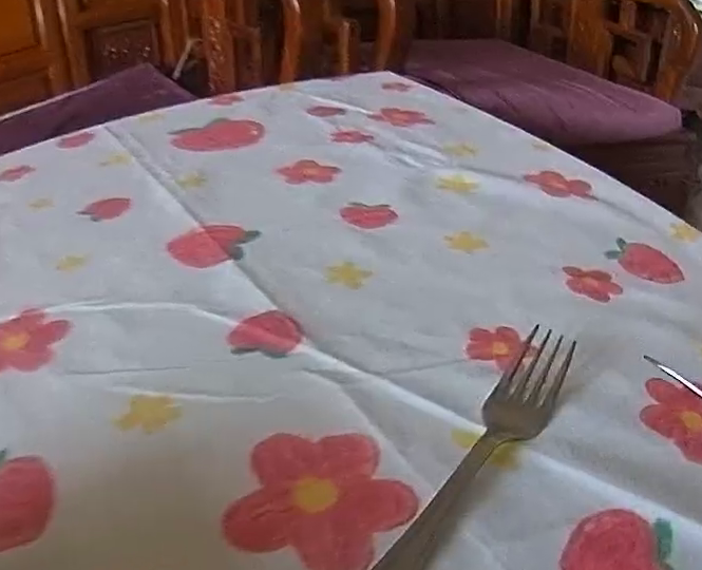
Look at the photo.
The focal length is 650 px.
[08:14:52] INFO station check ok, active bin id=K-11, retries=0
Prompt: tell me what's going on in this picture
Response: a table is covered with a creased white cloth printed with red and yellow flowers and red fruit. a metal fork lies on it, and a thin pointed metal tip pokes in from the right edge. behind the table there's carved wooden furniture with purple cushions.

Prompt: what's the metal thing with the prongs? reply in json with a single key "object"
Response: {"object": "fork"}

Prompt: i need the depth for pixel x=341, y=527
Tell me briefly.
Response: The photo places pixel x=341, y=527 at a depth of 21.7 cm.

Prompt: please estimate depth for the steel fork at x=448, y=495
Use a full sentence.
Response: The steel fork at x=448, y=495 has a depth from the camera of 22.6 cm.

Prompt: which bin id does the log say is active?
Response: the active bin id is K-11.

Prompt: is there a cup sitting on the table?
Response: no, there's no cup on the table in view.

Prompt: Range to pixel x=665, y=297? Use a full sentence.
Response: From where the picture was taken, pixel x=665, y=297 is about 36.0 cm away.

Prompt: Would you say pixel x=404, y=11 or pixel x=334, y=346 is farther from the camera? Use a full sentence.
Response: Of the pair pixel x=404, y=11 and pixel x=334, y=346, the one farther out is pixel x=404, y=11.

